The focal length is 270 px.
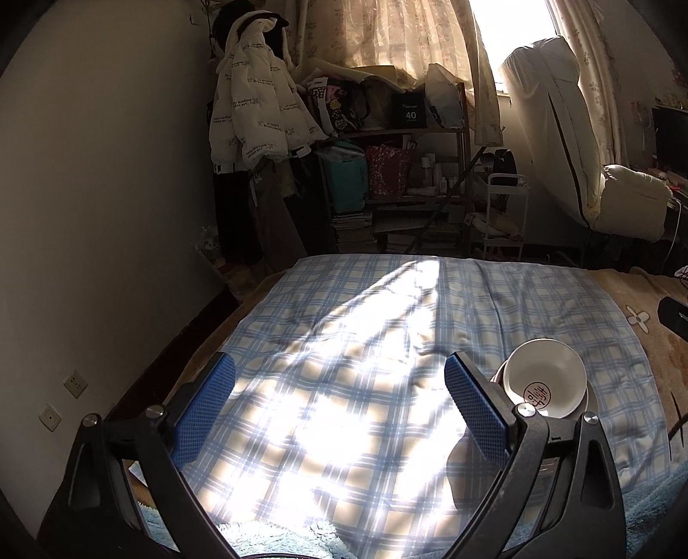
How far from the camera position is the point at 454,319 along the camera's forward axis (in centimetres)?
44.4

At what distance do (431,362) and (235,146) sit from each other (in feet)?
3.097

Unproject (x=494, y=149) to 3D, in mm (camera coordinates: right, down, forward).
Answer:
(676, -572, 920)

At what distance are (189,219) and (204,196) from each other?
153mm

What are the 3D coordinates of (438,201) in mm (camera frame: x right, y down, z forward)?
(446, -360, 1114)

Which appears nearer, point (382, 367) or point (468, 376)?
point (468, 376)

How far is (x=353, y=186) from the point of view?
1130 mm

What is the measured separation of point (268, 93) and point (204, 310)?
1067mm

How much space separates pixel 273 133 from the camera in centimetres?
81.8

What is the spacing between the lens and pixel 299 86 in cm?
97.1

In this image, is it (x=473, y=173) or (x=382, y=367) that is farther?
(x=473, y=173)

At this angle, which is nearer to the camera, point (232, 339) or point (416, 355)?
point (416, 355)

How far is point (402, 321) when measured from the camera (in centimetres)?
46.8

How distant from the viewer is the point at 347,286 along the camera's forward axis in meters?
0.597

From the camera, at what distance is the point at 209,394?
83mm

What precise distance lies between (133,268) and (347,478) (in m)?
1.117

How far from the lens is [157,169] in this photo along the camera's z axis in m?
0.909

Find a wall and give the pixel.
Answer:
[108, 194]
